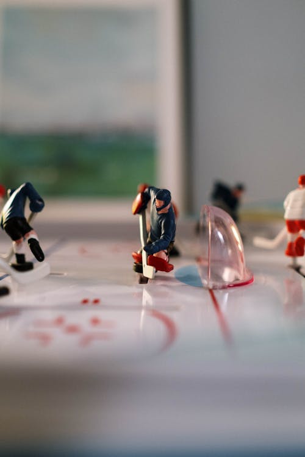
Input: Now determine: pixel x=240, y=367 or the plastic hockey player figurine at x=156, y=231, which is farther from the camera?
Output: I'd go with the plastic hockey player figurine at x=156, y=231.
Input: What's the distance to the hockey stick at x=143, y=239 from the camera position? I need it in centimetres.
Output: That's 36.7 cm.
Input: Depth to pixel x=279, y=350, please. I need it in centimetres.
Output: Looks like 27.0 cm.
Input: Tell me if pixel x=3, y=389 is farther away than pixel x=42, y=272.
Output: No.
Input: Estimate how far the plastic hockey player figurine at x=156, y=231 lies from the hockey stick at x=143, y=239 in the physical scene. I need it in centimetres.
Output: It comes to 1.2 cm.
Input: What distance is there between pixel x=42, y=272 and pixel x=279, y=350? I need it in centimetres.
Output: About 16.5 cm apart.
